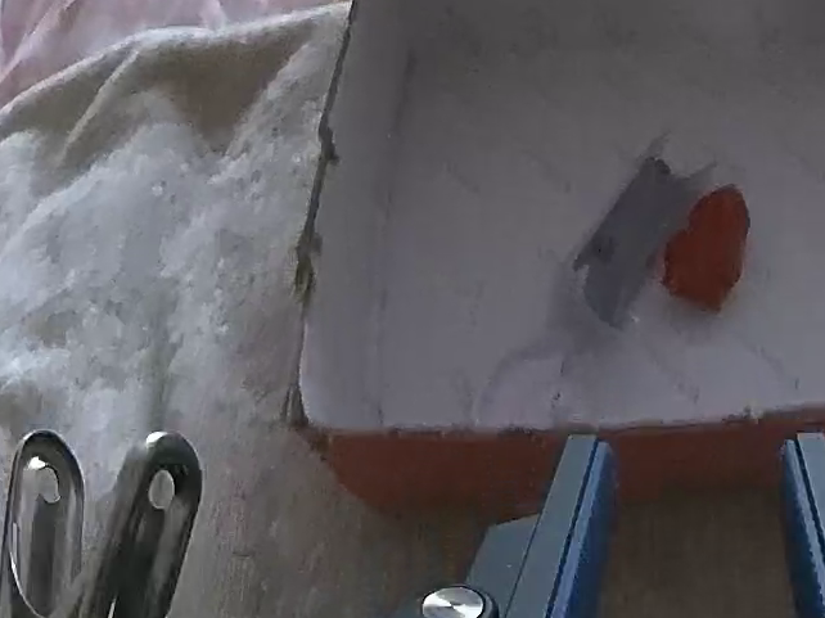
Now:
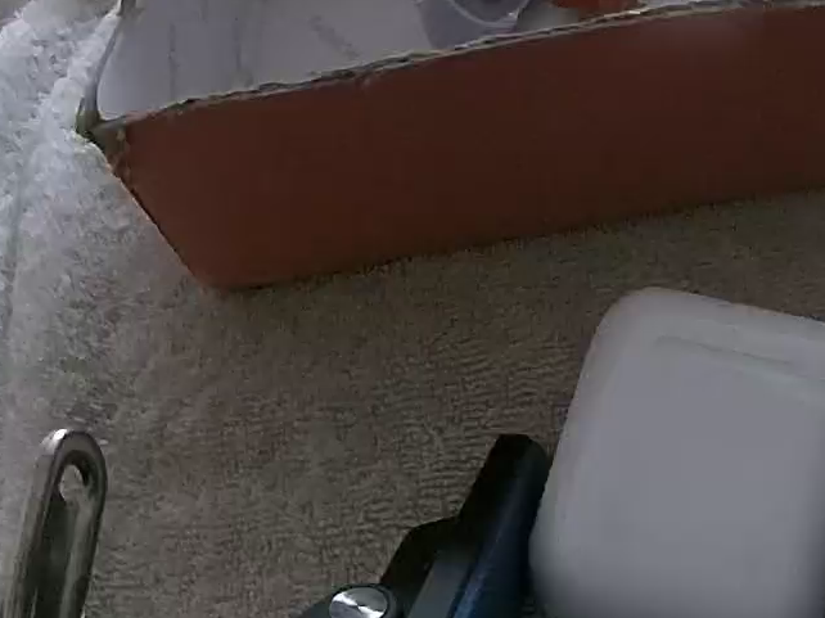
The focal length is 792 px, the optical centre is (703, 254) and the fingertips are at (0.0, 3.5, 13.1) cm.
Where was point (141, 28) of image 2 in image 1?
[323, 309]
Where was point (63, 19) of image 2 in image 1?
[180, 154]
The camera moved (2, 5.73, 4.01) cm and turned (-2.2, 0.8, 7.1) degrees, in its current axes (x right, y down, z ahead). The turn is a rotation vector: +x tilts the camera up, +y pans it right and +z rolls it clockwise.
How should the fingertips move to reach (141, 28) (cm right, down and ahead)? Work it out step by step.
Match in image 1: (323, 309)
Lens distortion: too large to triangulate
Depth by eye ~ 11.5 cm
Right of the camera ~ -10.4 cm
Down from the camera ~ -4.2 cm
Offset = (right, down, depth) - fingertips = (-10.4, -4.2, 11.5) - (0.0, 3.5, 13.1) = (-10.4, -7.7, -1.6) cm
Between the fingers? no
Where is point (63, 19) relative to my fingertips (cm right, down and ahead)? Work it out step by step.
Match in image 1: (180, 154)
Lens distortion: too large to triangulate
Depth by eye ~ 18.6 cm
Right of the camera ~ -20.8 cm
Down from the camera ~ -7.6 cm
Offset = (right, down, depth) - fingertips = (-20.8, -7.6, 18.6) - (0.0, 3.5, 13.1) = (-20.8, -11.1, 5.5) cm
Between the fingers? no
